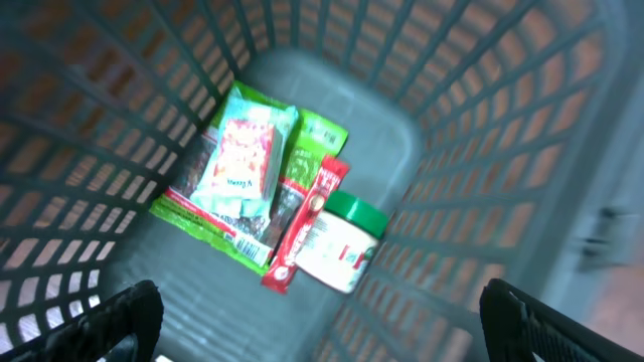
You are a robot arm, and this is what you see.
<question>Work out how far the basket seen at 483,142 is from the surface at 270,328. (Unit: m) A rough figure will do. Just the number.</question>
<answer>0.28</answer>
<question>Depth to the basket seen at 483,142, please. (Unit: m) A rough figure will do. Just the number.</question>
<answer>0.25</answer>
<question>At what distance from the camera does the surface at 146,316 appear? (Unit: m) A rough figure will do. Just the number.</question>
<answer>0.09</answer>
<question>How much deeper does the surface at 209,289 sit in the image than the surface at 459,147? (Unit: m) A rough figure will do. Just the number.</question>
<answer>0.06</answer>
